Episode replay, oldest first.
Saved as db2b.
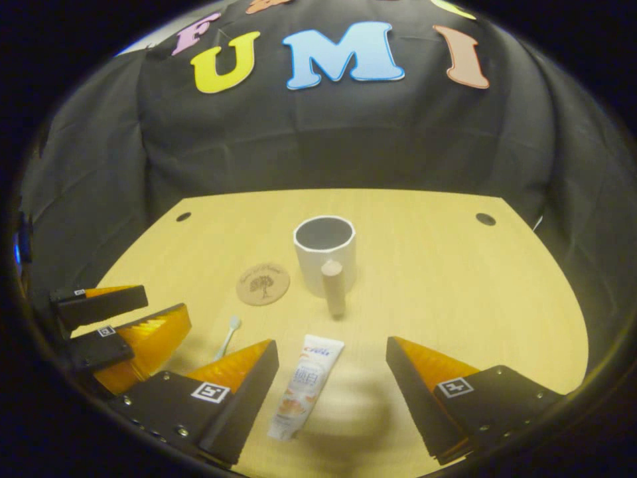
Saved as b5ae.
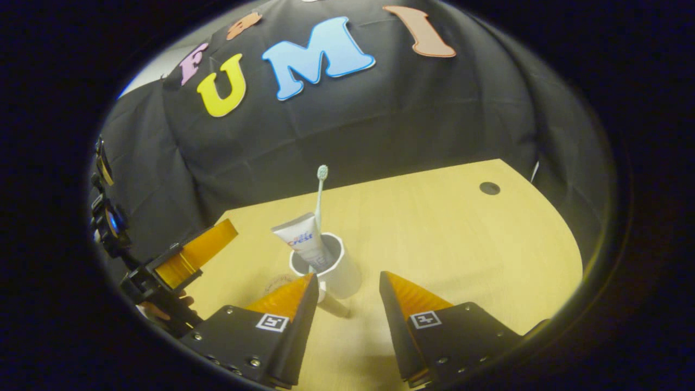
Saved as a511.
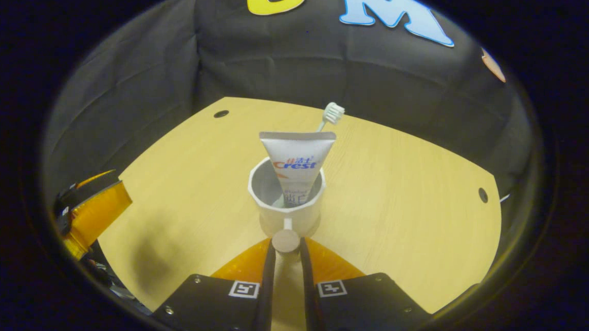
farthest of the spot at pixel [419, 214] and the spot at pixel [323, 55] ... the spot at pixel [323, 55]
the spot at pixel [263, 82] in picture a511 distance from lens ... 53.5 centimetres
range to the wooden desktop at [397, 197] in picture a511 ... 29.4 centimetres
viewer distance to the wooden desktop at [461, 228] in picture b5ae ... 27.4 centimetres
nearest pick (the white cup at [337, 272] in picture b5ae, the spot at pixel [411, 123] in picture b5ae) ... the white cup at [337, 272] in picture b5ae
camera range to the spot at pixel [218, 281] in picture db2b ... 34.1 centimetres
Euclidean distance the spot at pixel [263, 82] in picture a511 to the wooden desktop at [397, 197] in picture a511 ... 58.9 centimetres
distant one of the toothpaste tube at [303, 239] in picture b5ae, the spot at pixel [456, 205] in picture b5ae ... the spot at pixel [456, 205] in picture b5ae
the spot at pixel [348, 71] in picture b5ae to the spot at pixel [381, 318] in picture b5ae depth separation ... 19.0 centimetres
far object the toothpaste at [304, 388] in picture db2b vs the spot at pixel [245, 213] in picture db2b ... the spot at pixel [245, 213] in picture db2b
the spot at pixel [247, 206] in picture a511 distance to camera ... 30.4 centimetres
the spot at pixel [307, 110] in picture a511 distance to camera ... 52.3 centimetres
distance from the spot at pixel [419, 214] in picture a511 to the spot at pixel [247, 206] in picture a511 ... 36.1 centimetres
